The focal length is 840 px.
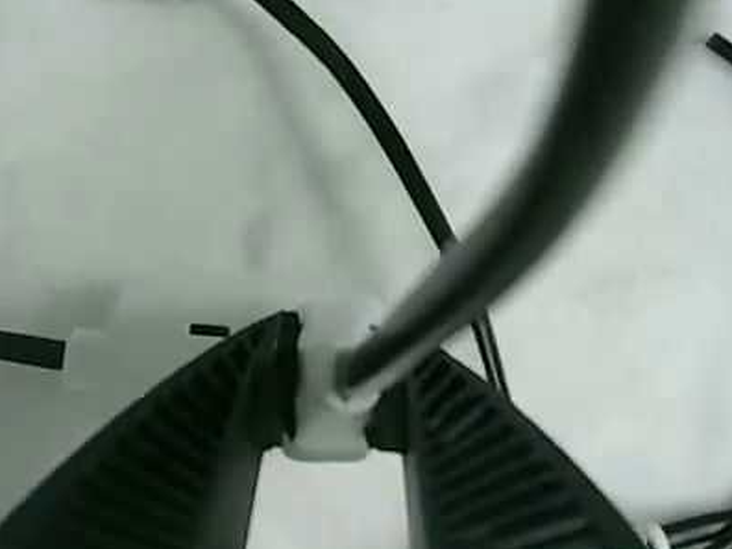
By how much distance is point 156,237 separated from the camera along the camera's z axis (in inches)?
6.69

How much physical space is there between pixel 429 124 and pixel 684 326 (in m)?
0.07

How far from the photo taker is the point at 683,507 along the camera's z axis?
176mm

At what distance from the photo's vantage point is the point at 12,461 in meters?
0.16

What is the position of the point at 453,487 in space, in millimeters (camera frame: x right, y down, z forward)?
(10, 23, 95)

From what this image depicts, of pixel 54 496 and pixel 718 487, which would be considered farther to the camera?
pixel 718 487

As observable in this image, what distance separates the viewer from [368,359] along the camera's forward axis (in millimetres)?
119

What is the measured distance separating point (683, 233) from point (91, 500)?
0.468 ft

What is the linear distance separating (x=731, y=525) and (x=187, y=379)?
0.392ft

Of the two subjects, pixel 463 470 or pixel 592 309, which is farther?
pixel 592 309

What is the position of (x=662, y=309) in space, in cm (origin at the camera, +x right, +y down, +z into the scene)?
(6.3, 0.7, 18.3)

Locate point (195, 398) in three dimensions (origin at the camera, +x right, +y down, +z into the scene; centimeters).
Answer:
(-2.2, 1.6, 10.8)

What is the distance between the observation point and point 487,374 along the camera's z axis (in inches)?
6.77

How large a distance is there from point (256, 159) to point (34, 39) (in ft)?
0.18

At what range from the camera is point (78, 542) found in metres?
0.08

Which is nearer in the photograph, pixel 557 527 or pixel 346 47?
pixel 557 527

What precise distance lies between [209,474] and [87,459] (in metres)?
0.01

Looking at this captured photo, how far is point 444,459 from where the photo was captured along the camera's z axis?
0.10 metres

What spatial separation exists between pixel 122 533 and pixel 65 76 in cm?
11.7

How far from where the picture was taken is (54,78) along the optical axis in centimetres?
17.3

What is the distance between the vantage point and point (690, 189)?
0.19 m
